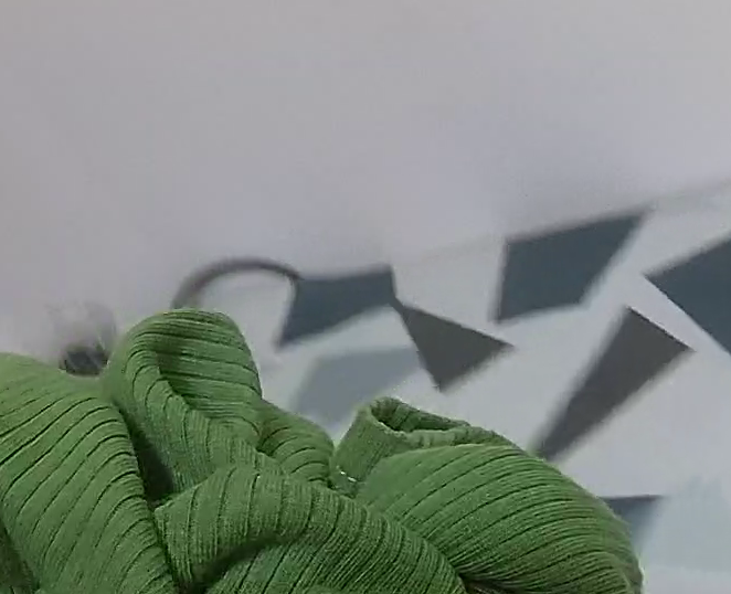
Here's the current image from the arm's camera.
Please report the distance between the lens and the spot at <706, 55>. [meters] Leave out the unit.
0.505
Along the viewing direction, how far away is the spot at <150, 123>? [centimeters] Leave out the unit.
60.7
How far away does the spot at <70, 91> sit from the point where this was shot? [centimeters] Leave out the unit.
60.3
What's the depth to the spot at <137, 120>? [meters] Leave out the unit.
0.607
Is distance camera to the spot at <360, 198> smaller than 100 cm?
yes
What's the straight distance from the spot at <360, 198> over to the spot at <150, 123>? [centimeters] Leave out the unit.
16.7
